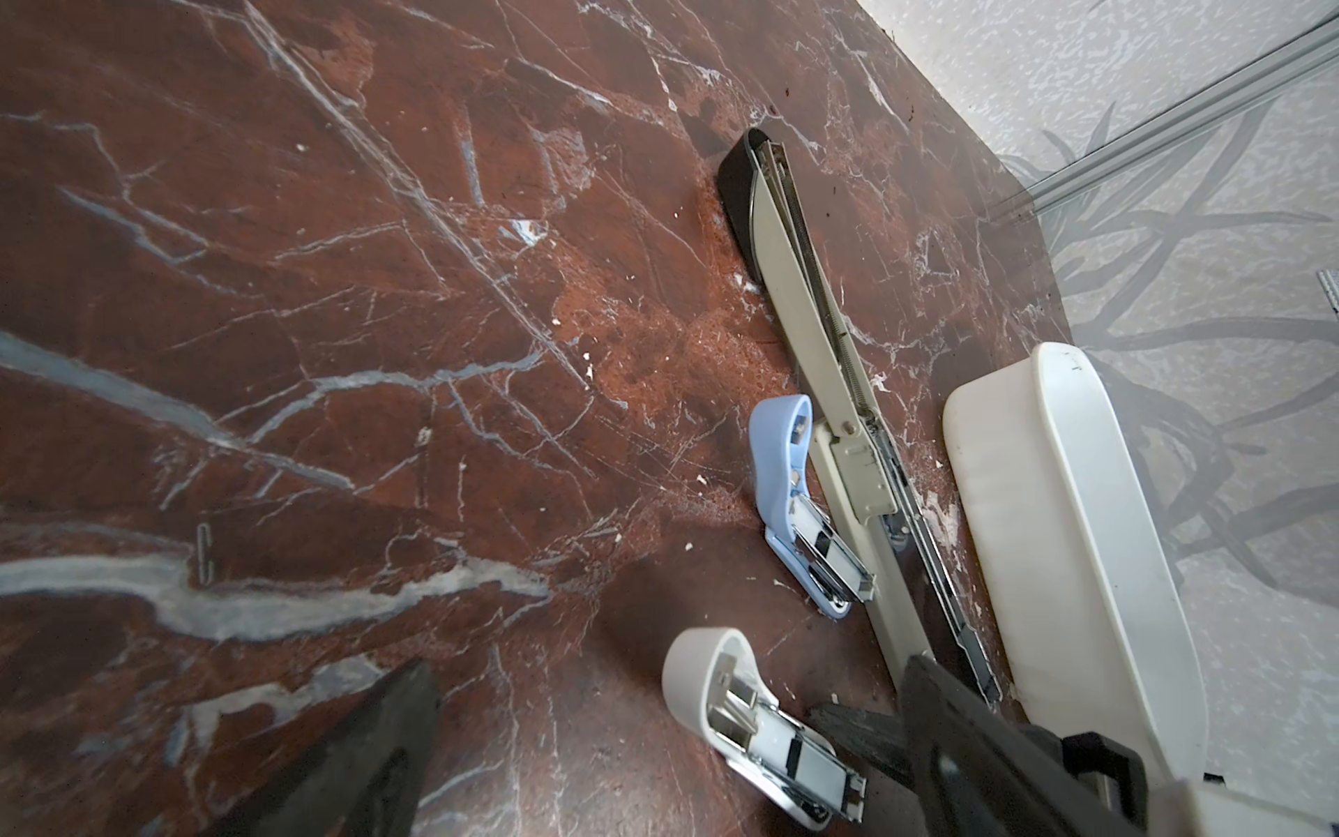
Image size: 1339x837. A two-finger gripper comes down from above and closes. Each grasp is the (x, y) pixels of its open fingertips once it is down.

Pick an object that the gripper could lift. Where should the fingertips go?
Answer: [[773, 594], [808, 480]]

